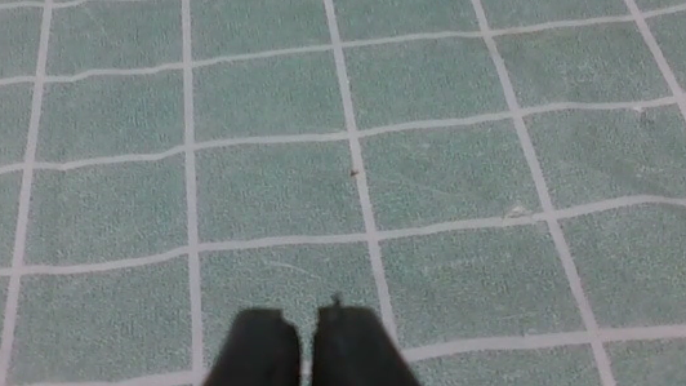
(1) Distance of pixel <528, 26> from the lens?
A. 17.8 centimeters
B. 37.0 centimeters
Solution: B.
(2) So how far away from us is pixel <214, 171> in this picture?
A. 49.6 centimeters
B. 115.3 centimeters
C. 32.6 centimeters
D. 75.6 centimeters
Solution: C.
(3) Please determine how far apart pixel <347, 271> and pixel <9, 239> are.
A. 9.1 centimeters
B. 5.4 centimeters
C. 15.1 centimeters
Solution: A.
(4) Which is the closer of the two, pixel <347, 271> or pixel <473, 69>?
A. pixel <473, 69>
B. pixel <347, 271>
Solution: B.
(5) Quick check: how far is pixel <586, 216> from pixel <56, 26>?
A. 17.9 centimeters
B. 30.3 centimeters
C. 10.6 centimeters
D. 51.1 centimeters
Solution: A.
(6) What's the range from the camera to pixel <586, 216>?
A. 18.1 centimeters
B. 54.4 centimeters
C. 31.4 centimeters
Solution: C.
(7) Range to pixel <9, 239>?
A. 21.0 centimeters
B. 30.9 centimeters
C. 14.4 centimeters
D. 9.8 centimeters
Solution: B.
(8) Find the real distance, not the image one, between pixel <528, 26> and pixel <214, 171>.
A. 35.3 centimeters
B. 20.1 centimeters
C. 11.5 centimeters
D. 62.0 centimeters
Solution: C.
